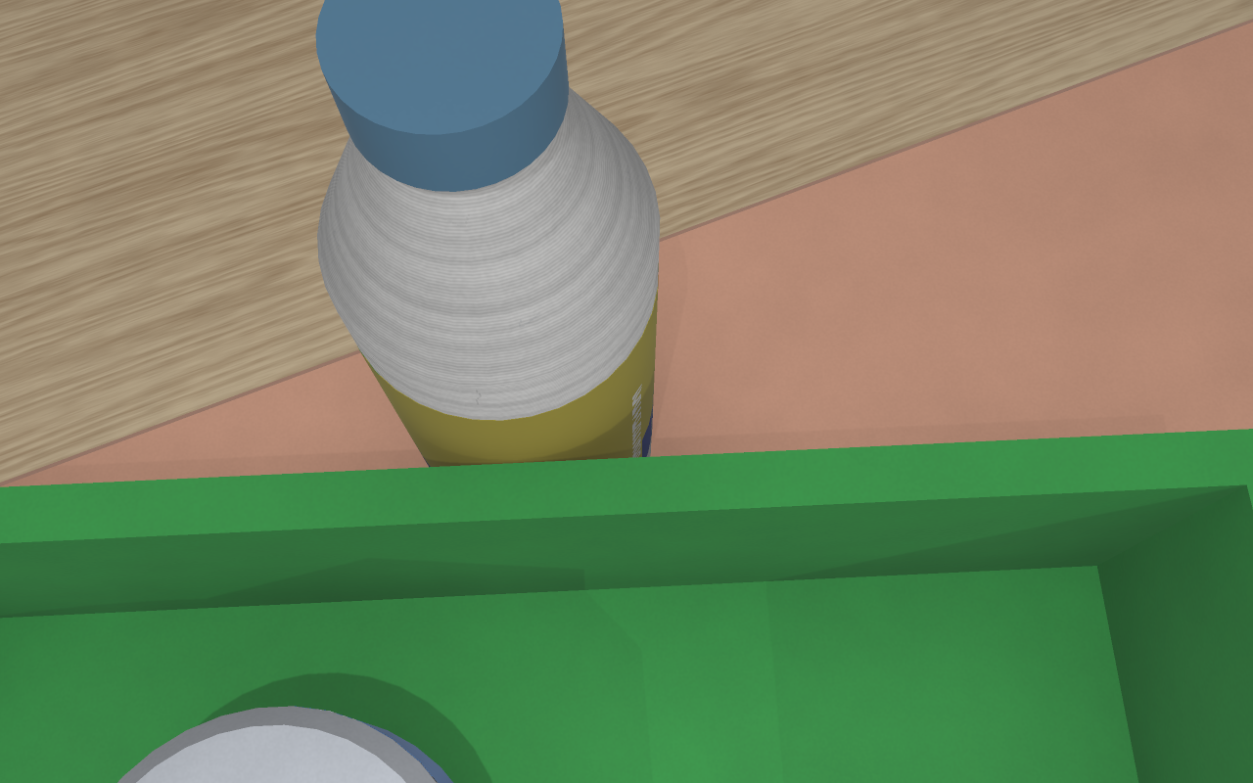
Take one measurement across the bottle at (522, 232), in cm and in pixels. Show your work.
Real span ≈ 5.3 cm
Edges: (317, 233), (659, 232)
Span in the image = √((659 − 317)² + (233 − 232)²) = 342 px
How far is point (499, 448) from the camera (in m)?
0.205
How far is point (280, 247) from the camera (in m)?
1.139
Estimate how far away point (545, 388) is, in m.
0.181
